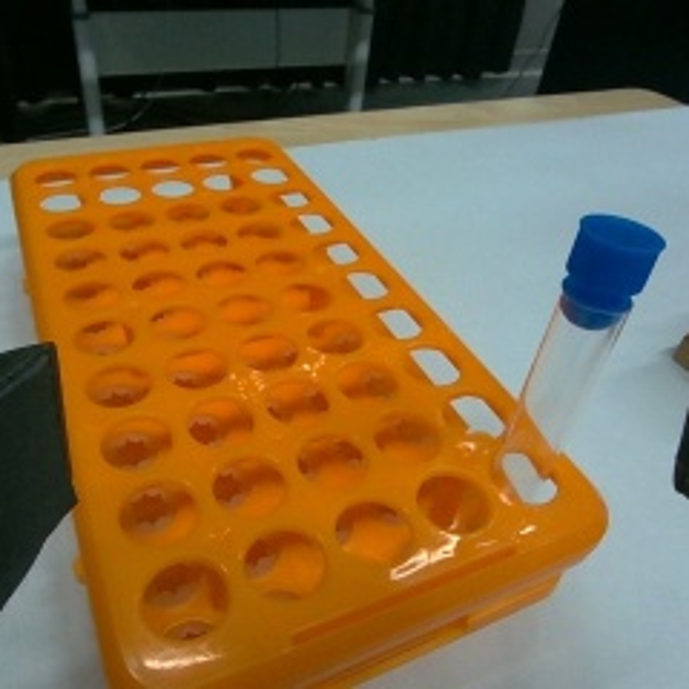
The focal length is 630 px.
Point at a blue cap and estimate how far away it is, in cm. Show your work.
Location: (618, 245)
Opposite edges: (577, 323), (628, 221)
Apparent size = √((628 − 577)² + (323 − 221)²) = 114 px
Physical size ≈ 2.3 cm
Distance = focal length × physical size ÷ apparent size = 630 × 2.3 ÷ 114 = 12.7 cm
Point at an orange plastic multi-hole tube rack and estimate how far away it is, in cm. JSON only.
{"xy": [311, 532], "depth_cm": 14.5}
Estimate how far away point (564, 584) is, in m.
0.194
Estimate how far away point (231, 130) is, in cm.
48.6
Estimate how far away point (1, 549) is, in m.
0.071
